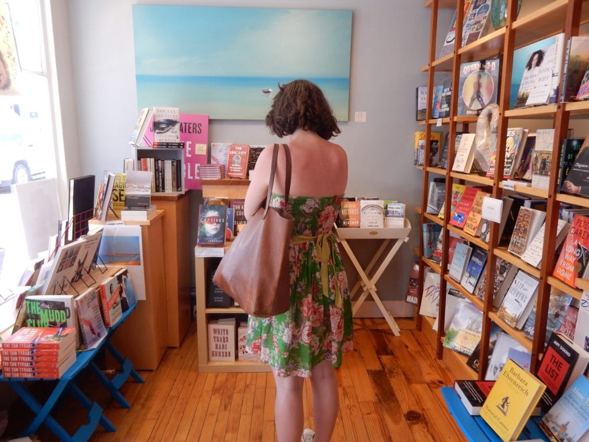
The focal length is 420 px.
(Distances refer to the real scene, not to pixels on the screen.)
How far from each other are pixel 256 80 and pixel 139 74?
86cm

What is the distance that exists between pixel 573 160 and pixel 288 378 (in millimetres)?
1426

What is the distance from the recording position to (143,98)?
10.3ft

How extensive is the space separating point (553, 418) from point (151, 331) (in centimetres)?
216

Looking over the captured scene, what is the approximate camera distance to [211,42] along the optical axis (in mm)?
3090

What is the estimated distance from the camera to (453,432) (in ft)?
7.12

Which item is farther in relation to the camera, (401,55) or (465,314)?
(401,55)

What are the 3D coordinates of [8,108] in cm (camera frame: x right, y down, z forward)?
(-158, -62, 234)

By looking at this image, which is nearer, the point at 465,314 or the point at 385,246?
the point at 465,314

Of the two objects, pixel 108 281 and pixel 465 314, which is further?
pixel 465 314

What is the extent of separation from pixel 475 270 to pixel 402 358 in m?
0.83

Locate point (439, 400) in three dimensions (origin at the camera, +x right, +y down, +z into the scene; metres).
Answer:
(0.83, 1.03, 2.43)

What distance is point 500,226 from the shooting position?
223 centimetres

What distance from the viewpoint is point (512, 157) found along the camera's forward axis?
217cm

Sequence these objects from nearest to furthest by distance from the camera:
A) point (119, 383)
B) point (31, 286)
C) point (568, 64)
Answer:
point (568, 64), point (31, 286), point (119, 383)

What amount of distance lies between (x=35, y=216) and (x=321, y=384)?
6.25 ft

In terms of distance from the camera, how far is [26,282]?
1994 mm

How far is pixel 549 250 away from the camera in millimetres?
1781

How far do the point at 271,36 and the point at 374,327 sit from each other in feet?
7.76

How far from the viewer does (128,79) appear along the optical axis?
3.15 m

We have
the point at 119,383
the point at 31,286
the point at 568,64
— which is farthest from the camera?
the point at 119,383

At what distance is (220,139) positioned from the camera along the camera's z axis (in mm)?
3262

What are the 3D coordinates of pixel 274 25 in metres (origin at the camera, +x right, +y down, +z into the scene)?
(-0.15, -1.43, 3.09)
